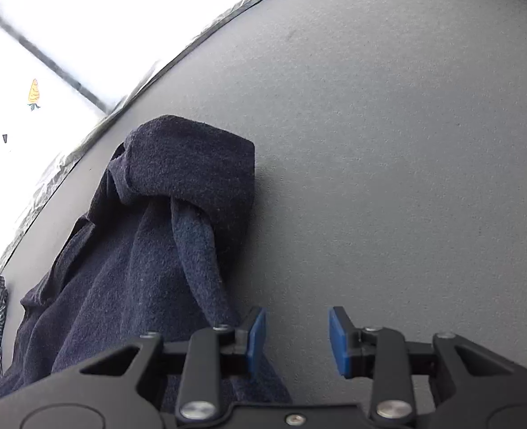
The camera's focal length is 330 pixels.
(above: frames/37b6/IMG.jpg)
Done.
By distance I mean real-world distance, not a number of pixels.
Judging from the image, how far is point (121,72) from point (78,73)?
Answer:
81 mm
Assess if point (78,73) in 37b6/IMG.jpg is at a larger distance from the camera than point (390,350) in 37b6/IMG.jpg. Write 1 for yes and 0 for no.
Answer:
1
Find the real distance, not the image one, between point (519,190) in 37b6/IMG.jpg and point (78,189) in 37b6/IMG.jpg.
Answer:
626 mm
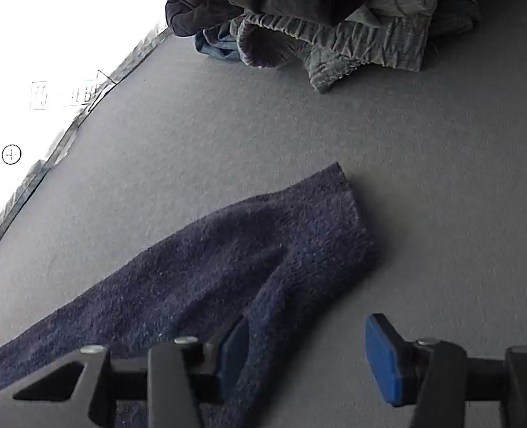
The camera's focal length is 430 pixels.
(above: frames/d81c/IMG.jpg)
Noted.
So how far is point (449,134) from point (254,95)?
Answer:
175 mm
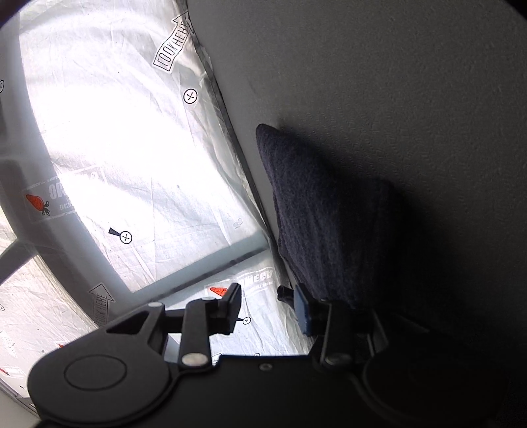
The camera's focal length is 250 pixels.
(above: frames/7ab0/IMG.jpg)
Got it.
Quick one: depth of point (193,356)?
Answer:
57 mm
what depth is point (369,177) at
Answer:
129 mm
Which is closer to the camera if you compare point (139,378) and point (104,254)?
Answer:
point (139,378)
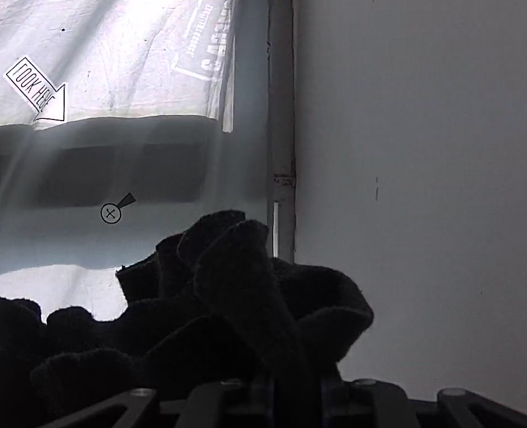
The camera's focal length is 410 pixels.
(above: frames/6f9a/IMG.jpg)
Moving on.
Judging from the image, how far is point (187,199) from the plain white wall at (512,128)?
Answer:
416 mm
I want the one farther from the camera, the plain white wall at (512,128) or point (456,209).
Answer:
point (456,209)
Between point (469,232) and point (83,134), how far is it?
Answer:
472 mm
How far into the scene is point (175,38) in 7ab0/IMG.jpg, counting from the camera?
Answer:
323 mm
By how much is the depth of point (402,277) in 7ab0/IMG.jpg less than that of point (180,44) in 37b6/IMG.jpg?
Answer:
408 mm
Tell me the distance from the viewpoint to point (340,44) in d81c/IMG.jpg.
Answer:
259 mm
